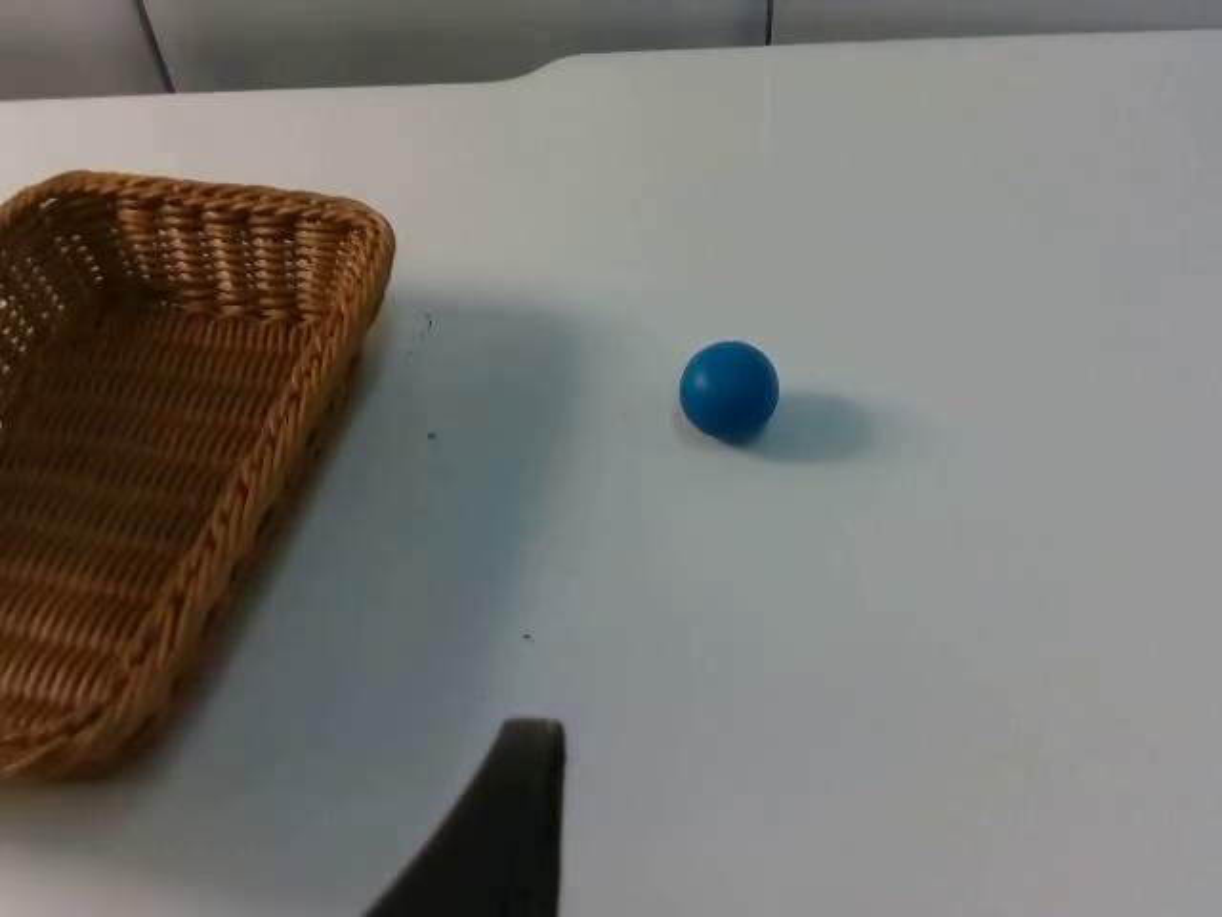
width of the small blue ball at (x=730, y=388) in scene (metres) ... 0.044
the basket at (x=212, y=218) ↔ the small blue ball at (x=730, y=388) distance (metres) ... 0.261
